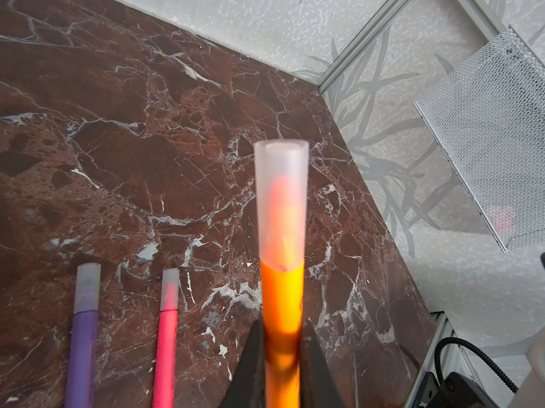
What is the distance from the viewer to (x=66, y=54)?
0.276 metres

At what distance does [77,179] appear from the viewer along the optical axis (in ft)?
0.759

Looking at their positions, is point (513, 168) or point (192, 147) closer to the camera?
point (192, 147)

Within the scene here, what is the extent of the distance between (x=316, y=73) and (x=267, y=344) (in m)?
0.793

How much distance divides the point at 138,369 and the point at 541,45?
0.811 m

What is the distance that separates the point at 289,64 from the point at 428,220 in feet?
1.833

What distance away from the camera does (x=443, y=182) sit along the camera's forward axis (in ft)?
1.856

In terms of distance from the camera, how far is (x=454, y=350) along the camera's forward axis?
1.763 ft

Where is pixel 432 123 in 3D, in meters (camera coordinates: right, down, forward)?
(0.365, -0.171, 0.501)

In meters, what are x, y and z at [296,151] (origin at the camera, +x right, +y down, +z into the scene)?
(0.007, -0.013, 0.061)

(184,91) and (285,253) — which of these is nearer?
(285,253)

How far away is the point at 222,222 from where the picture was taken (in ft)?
1.010

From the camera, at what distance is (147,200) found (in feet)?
0.859

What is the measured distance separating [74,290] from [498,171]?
714 mm

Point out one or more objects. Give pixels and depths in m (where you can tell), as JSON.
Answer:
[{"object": "orange pen", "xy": [281, 300], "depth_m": 0.075}, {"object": "translucent pen cap", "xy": [281, 197]}]

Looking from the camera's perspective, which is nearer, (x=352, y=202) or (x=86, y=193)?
(x=86, y=193)

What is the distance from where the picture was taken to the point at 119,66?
0.311 m

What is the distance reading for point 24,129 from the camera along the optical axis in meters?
0.223
